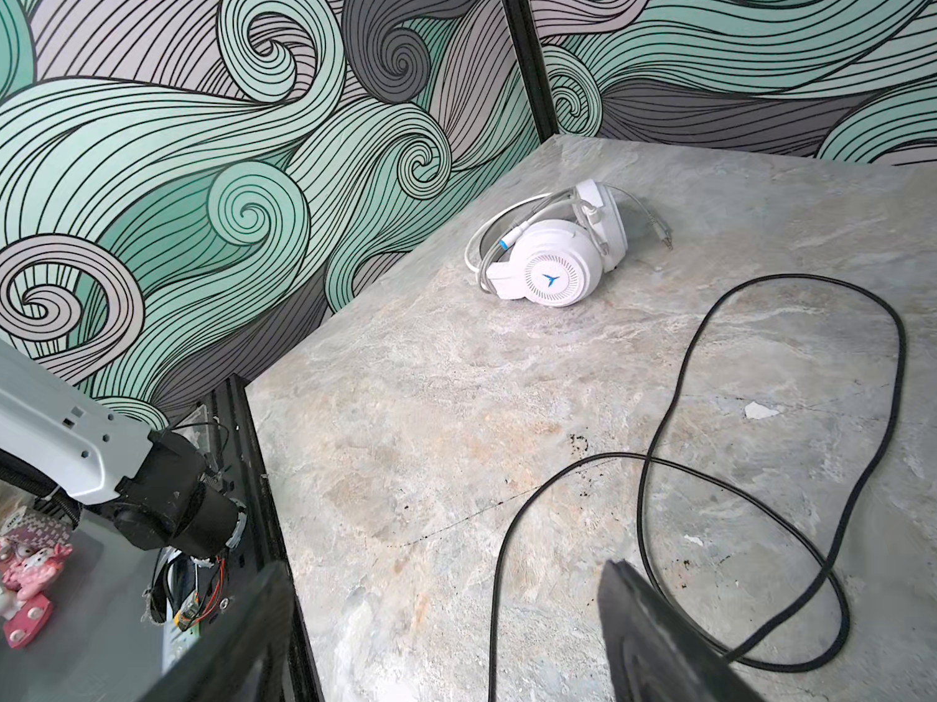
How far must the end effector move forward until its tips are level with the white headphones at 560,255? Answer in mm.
Roughly 367 millimetres ahead of the tips.
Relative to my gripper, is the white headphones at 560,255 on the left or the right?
Easy: right.
